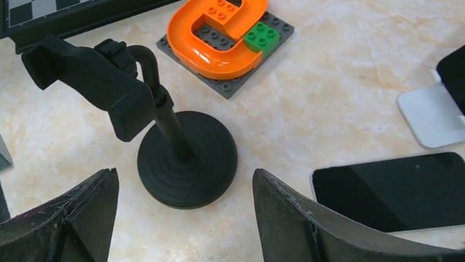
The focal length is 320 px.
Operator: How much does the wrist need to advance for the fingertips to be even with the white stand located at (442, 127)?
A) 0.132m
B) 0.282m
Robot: A
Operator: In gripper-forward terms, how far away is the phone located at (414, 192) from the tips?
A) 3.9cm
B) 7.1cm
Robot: B
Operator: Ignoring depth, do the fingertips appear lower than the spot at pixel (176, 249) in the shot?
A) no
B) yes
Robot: A
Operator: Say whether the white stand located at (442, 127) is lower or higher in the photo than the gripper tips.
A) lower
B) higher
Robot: B
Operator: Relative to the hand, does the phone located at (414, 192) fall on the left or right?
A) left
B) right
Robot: B
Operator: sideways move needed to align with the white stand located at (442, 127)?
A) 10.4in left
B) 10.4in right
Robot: B
